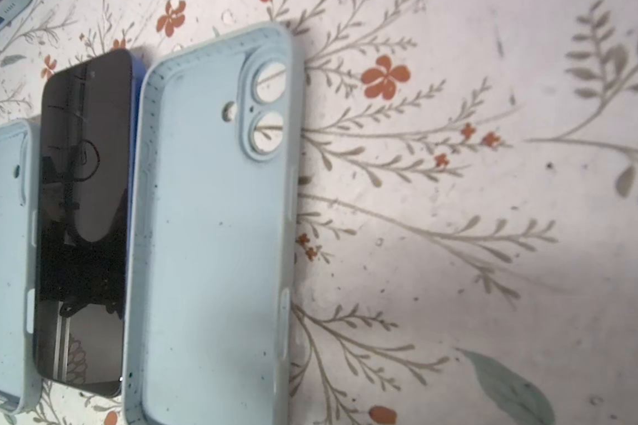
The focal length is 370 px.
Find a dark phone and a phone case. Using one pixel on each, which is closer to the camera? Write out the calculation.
Dark phone: pixel (89, 95), depth ≈ 17.7 cm
Phone case: pixel (212, 229), depth ≈ 15.1 cm
Compare the depths: 15.1 < 17.7
Answer: phone case
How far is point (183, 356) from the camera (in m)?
0.155
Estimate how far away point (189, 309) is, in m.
0.155
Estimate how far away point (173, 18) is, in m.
0.168
